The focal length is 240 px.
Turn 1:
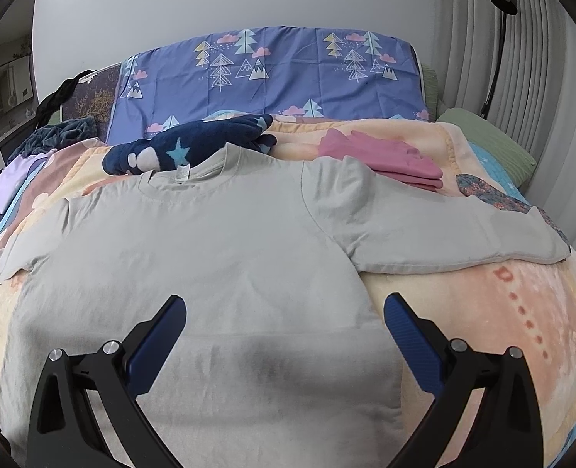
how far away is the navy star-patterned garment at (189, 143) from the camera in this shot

35.6 centimeters

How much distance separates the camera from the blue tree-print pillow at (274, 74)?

83.0 centimeters

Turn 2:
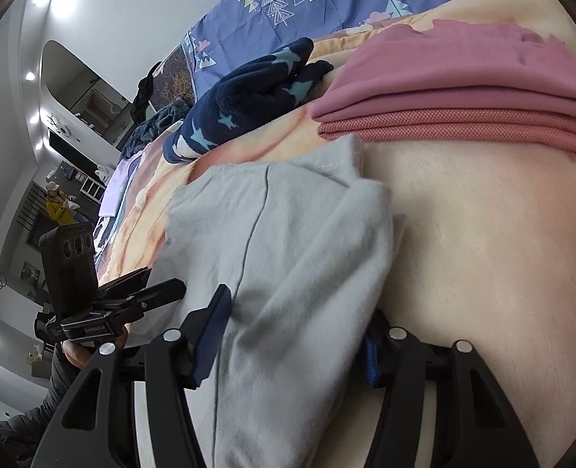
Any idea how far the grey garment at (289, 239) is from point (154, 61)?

167.1 centimeters

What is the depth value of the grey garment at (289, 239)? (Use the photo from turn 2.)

12.2 centimeters

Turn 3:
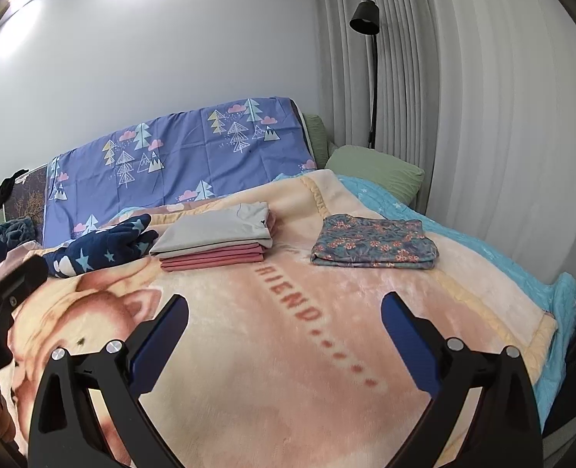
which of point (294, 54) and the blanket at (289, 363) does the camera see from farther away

Point (294, 54)

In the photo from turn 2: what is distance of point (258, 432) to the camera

7.8 centimeters

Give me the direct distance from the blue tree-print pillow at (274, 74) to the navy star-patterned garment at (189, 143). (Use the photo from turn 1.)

70.8 centimeters

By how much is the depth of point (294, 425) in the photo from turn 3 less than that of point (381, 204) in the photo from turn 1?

11.8 centimeters

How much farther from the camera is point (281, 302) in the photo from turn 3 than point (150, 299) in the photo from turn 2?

14.5 centimeters

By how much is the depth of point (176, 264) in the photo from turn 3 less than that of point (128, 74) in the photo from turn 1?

36.0 centimeters

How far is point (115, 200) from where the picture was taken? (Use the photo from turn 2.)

82.4 centimeters

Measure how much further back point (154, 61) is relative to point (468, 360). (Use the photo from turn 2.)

98.2 centimeters

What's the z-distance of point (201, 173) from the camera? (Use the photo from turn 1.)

34.5 centimeters

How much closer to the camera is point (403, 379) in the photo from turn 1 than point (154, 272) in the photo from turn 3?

25.4 centimeters

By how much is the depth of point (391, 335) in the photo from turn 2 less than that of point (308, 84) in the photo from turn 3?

126.1 centimeters

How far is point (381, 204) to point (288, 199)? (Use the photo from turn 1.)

11.8 centimeters

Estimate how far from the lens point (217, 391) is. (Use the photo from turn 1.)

13.3 centimeters

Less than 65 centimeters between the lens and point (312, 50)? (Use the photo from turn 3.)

No

